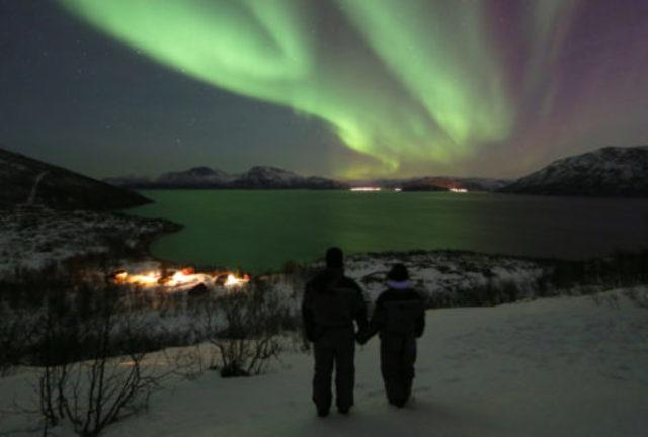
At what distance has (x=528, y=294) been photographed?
18047mm

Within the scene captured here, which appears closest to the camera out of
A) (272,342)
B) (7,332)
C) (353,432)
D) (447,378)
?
(353,432)

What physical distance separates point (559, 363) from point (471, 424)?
3409 millimetres

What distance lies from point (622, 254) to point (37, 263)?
3989 centimetres

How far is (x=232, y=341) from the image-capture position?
667 cm

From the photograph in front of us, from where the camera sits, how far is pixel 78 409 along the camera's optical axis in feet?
15.6

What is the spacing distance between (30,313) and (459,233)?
180 ft

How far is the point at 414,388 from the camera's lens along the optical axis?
5.56 meters

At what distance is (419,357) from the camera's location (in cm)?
752

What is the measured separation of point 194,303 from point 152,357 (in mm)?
8713

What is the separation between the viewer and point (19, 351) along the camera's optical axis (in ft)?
27.8

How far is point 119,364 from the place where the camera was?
6969 mm

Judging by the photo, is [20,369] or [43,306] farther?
[43,306]

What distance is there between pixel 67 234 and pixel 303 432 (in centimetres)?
4173

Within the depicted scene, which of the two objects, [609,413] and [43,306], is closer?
[609,413]

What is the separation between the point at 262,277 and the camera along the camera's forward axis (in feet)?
73.8

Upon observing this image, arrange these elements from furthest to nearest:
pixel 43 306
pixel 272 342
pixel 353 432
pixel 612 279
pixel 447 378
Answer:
pixel 612 279, pixel 43 306, pixel 272 342, pixel 447 378, pixel 353 432

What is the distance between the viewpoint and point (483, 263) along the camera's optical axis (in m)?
28.4

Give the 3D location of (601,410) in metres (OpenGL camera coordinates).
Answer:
(3.44, -2.37, -4.60)

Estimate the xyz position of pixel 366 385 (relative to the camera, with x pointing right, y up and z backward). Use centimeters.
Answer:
(65, -260, -578)

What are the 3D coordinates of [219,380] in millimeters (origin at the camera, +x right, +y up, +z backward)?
(-1734, -2689, -6152)

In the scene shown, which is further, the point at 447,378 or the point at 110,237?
the point at 110,237

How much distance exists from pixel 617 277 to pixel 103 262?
103 ft
